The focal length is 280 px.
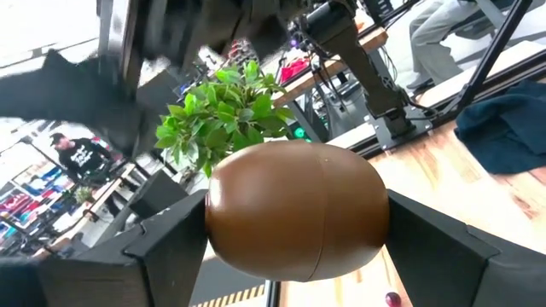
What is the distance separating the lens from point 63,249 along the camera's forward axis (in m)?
2.875

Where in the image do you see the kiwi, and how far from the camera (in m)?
[293, 209], 0.075 m

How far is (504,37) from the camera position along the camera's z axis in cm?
55.1

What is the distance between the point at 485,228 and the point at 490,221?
15mm

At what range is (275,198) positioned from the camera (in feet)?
0.245

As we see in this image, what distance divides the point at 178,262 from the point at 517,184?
1.877 ft

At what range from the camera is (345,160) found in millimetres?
87

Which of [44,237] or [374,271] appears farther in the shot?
[44,237]

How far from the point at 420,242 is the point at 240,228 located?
0.053m

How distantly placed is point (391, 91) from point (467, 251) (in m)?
0.599

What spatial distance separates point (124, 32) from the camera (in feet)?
0.439

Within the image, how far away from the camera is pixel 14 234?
9.613 feet

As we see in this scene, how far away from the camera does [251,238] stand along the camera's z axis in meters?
0.077

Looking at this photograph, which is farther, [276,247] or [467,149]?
[467,149]

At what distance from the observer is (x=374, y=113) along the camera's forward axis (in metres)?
0.650

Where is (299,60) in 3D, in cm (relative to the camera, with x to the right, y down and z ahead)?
(17.6, -69.2, 199.3)

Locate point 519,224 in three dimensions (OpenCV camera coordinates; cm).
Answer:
(36.6, 10.3, 40.7)

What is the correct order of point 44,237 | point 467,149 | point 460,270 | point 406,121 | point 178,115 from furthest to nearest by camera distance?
point 44,237
point 406,121
point 467,149
point 178,115
point 460,270
